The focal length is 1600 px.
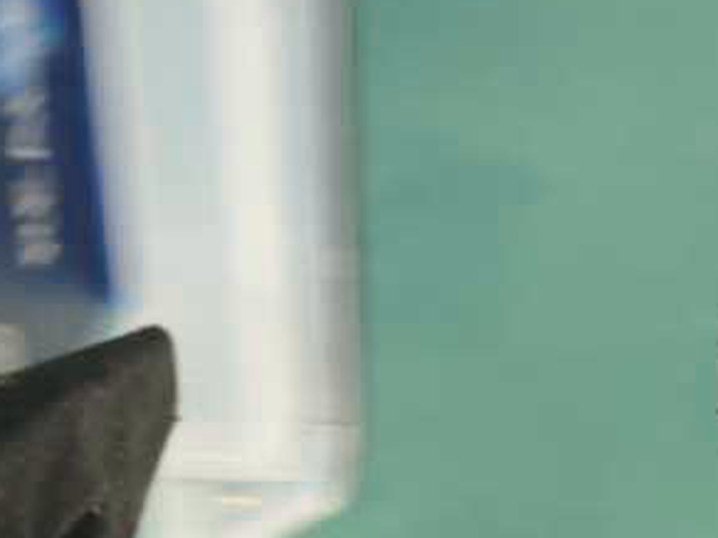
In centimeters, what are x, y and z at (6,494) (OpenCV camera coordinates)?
(-2.4, 1.5, 11.0)

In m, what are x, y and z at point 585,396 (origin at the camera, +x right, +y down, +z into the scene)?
(0.055, 0.031, 0.384)

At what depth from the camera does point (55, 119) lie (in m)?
0.297

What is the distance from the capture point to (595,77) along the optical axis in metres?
0.357

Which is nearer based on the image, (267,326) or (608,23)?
(267,326)

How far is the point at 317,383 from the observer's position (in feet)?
0.704

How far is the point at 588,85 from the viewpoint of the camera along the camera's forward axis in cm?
35.8

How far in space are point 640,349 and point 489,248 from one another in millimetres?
44

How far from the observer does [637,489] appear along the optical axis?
0.391 m

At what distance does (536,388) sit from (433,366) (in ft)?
0.084

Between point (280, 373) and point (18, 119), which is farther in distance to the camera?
point (18, 119)

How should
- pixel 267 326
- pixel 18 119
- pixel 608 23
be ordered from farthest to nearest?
pixel 608 23 > pixel 18 119 > pixel 267 326

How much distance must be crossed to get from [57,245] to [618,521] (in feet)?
0.546

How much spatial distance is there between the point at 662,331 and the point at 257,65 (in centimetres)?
20.3

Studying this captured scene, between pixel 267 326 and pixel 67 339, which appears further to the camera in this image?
pixel 67 339

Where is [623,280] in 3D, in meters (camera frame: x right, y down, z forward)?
(0.062, 0.003, 0.373)

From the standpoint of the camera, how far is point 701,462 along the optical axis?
1.271 feet

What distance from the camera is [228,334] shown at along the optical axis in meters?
0.209

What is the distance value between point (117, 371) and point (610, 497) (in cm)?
27.2

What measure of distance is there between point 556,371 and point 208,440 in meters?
0.181

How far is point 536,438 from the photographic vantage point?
0.389 metres

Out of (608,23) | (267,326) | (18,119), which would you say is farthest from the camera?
(608,23)

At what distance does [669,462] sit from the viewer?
1.274 feet
